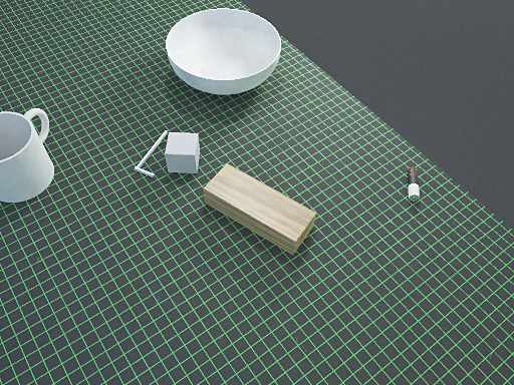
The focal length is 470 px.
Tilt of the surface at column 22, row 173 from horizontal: 90°
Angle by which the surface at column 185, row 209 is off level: 0°
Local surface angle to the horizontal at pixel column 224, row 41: 37°
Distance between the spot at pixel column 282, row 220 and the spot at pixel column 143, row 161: 22.7 cm
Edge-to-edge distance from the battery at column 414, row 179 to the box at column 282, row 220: 14.2 cm
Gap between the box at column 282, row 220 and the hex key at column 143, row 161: 8.5 cm
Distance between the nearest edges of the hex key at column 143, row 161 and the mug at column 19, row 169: 11.1 cm
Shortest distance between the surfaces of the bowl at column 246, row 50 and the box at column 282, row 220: 13.4 cm
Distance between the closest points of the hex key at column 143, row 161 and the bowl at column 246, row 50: 8.1 cm
